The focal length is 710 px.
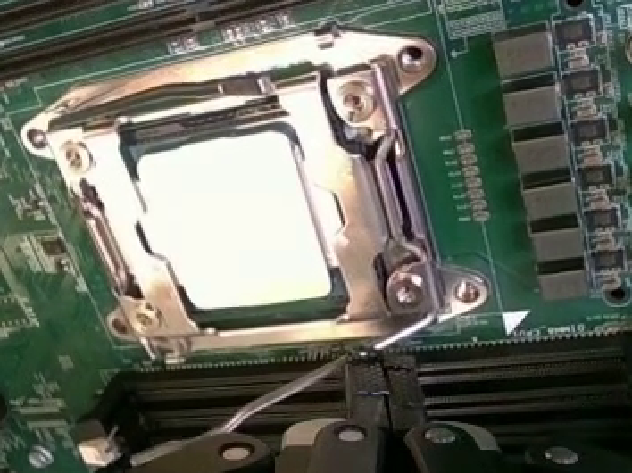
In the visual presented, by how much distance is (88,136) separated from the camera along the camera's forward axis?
0.162 m

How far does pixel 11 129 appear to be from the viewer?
0.175 m

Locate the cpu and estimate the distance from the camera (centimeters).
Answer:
(236,218), 16.2 centimeters

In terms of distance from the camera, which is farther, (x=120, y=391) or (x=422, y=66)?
(x=120, y=391)

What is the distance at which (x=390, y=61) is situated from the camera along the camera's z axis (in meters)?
0.142

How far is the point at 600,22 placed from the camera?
0.425 feet

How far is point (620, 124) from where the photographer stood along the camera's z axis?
138 mm

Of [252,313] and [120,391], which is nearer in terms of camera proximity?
[252,313]

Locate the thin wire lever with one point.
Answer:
[288,390]

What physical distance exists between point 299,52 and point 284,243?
0.145 feet

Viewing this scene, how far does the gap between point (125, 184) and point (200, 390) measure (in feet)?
0.212

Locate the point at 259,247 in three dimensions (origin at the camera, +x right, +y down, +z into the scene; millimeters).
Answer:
(-13, 2, 165)

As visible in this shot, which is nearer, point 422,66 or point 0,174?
point 422,66

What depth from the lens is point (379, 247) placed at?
6.20 inches

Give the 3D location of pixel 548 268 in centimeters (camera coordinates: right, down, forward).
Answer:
(5.1, 0.7, 15.4)

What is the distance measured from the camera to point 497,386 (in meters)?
0.175

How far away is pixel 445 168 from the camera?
0.152 meters

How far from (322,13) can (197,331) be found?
0.087 m

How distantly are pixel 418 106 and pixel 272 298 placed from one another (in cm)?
5.9
